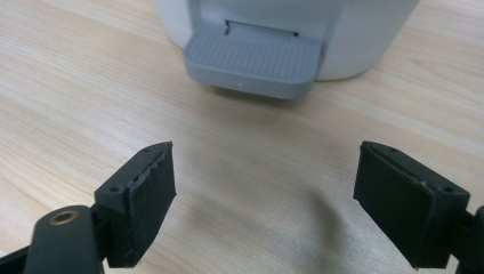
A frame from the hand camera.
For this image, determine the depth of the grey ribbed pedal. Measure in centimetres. 12.5 cm
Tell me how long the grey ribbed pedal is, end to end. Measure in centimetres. 6.8 cm
